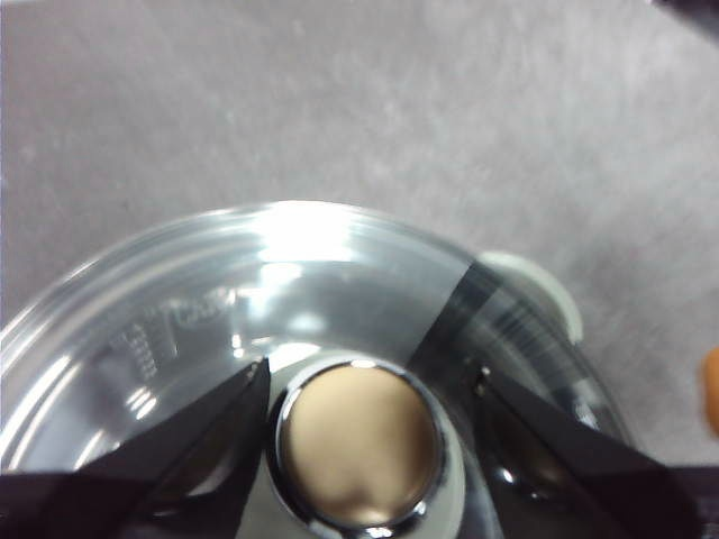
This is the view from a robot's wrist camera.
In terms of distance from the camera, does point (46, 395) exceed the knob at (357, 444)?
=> Yep
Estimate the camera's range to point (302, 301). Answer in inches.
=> Approximately 9.1 in.
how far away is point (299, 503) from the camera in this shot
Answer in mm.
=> Maybe 115 mm.
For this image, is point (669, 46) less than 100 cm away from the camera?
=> Yep
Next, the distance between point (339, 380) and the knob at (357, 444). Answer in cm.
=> About 1.7 cm apart.
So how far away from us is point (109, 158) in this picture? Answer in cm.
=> Maybe 40.3 cm.
